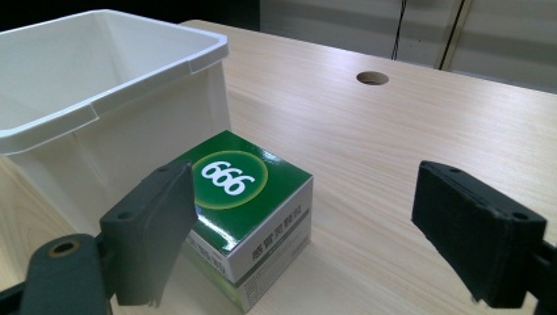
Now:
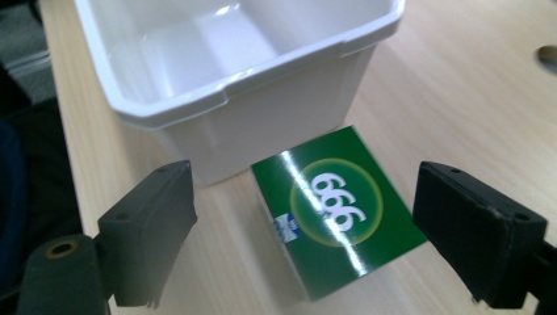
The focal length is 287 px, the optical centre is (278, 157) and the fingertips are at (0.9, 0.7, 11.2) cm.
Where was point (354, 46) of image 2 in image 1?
[199, 64]
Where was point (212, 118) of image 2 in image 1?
[89, 142]
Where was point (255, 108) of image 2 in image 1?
[133, 132]
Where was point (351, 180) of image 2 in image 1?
[235, 160]
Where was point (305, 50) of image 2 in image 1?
[157, 71]
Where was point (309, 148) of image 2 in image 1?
[192, 153]
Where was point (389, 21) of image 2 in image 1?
[219, 46]
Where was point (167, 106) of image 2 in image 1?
[32, 123]
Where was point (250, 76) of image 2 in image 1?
[114, 92]
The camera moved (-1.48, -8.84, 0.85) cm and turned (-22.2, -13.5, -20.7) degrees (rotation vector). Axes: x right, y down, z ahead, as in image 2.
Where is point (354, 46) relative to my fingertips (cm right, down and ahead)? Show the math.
Match in image 1: (199, 64)
Lens distortion: small
With the camera's turn undone = (199, 64) rotated by (22.2, 13.5, 20.7) degrees = (326, -95)
Disparity in y = -95 − 46 = -141 px
Pixels from centre = -95 − 157 = -252 px
Depth = (focal length × move down − pixels from centre × move ahead) / disparity = (287 × (-8.84) − (-252) × 0.85) / (-141) = (-2537.08 − (-214.2)) / (-141) = -2322.88 / (-141) = 16.5 cm
Right of the camera = (x − centre x) × depth / focal length = (354 − 278) × 16.5 / 287 = 4.4 cm
Down from the camera = (y − centre y) × depth / focal length = (46 − 157) × 16.5 / 287 = -6.4 cm
From the fingertips = (right, down, depth) − fingertips = (4.4, -6.4, 16.5) − (0.9, 0.7, 11.2) = (3.5, -7.1, 5.3) cm
Between the fingers? no
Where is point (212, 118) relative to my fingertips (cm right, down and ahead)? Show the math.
Match in image 1: (89, 142)
Lens distortion: small
With the camera's turn undone = (89, 142) rotated by (22.2, 13.5, 20.7) degrees = (192, -26)
Disparity in y = -26 − 118 = -144 px
Pixels from centre = -26 − 157 = -183 px
Depth = (focal length × move down − pixels from centre × move ahead) / disparity = (287 × (-8.84) − (-183) × 0.85) / (-144) = (-2537.08 − (-155.55)) / (-144) = -2381.53 / (-144) = 16.5 cm
Right of the camera = (x − centre x) × depth / focal length = (212 − 278) × 16.5 / 287 = -3.8 cm
Down from the camera = (y − centre y) × depth / focal length = (118 − 157) × 16.5 / 287 = -2.2 cm
From the fingertips = (right, down, depth) − fingertips = (-3.8, -2.2, 16.5) − (0.9, 0.7, 11.2) = (-4.7, -2.9, 5.3) cm
Between the fingers? no
